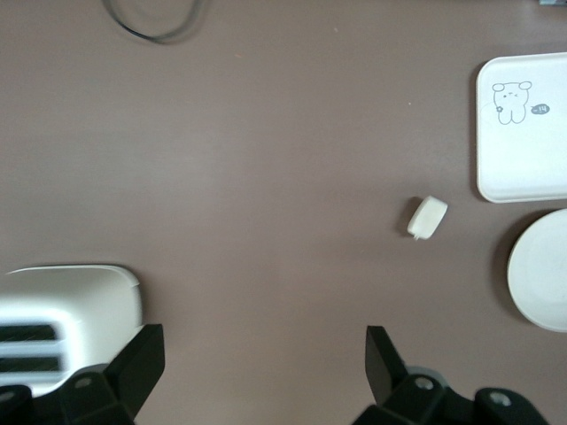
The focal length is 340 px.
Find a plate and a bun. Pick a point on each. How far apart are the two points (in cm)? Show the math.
Plate: pixel (542, 283), depth ≈ 56.3 cm
Bun: pixel (428, 217), depth ≈ 52.5 cm
Difference in the image plane ≈ 23.4 cm
Depth difference = 56.3 − 52.5 = 3.8 cm
Total distance = √(difference in the image plane² + depth difference²) = √(23.4² + 3.8²) = 23.7 cm
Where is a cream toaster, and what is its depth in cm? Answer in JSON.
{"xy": [62, 310], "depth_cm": 41.2}
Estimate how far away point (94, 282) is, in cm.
49.3
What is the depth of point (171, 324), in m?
0.580
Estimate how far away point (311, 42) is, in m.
0.524
